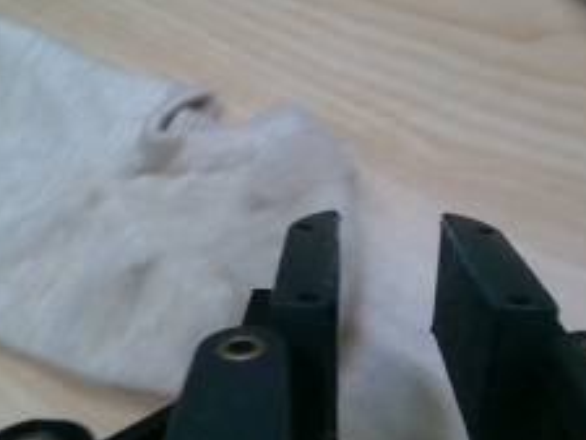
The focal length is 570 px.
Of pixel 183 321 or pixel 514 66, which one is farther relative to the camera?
pixel 514 66

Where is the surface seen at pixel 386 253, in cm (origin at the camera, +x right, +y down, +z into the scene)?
(2.3, 0.8, 13.4)

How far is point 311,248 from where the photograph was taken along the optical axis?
3.49 inches

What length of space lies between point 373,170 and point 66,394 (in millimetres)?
90

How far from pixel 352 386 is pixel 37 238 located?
82 mm

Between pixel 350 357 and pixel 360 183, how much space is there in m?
0.049

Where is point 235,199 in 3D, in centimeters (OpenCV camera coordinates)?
(-1.3, -0.5, 13.8)

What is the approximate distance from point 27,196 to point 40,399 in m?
0.052

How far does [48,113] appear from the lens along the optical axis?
16.4 centimetres

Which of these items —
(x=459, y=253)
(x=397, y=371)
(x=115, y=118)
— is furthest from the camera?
(x=115, y=118)

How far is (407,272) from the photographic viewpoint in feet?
0.429

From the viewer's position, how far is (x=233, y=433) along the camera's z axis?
0.056 meters

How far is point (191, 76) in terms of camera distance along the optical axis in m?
0.181

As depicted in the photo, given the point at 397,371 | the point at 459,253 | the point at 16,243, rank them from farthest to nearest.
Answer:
the point at 16,243, the point at 397,371, the point at 459,253

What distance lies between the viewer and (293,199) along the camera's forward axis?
136mm

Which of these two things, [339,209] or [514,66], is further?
[514,66]

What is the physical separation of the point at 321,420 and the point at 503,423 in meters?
0.025

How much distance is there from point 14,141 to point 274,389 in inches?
5.04

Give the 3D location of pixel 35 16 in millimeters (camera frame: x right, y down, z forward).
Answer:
(-89, -71, 208)

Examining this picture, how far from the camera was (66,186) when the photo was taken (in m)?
0.148

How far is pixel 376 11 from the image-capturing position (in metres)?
0.193

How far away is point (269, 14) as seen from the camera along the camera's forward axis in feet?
0.648

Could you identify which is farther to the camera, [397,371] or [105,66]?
[105,66]
